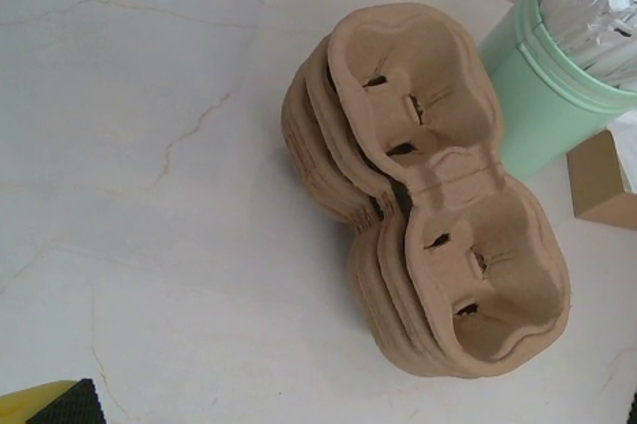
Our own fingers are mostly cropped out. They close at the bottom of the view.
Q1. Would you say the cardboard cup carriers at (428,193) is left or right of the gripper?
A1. right

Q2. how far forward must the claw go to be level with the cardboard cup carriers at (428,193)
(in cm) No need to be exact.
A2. 20 cm

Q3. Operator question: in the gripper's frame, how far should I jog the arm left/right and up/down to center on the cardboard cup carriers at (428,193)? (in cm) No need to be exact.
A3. right: 4 cm, then down: 5 cm

